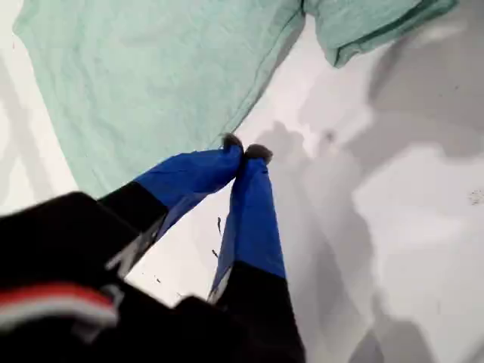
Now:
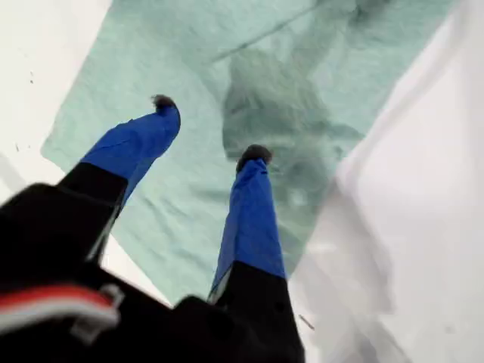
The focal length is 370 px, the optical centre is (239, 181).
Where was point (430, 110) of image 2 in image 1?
out of view
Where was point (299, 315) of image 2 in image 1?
hidden
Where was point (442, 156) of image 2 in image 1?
out of view
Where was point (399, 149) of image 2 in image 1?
out of view
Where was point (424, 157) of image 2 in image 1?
out of view
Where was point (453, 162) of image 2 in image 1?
out of view
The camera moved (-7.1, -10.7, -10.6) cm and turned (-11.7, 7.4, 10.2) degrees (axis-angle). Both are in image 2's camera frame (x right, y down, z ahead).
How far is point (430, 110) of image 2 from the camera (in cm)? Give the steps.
Same point in image 1: out of view, so can't triangulate
Depth ≈ 20.5 cm
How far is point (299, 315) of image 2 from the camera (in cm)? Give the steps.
Same point in image 1: hidden, so can't triangulate
Depth ≈ 30.1 cm
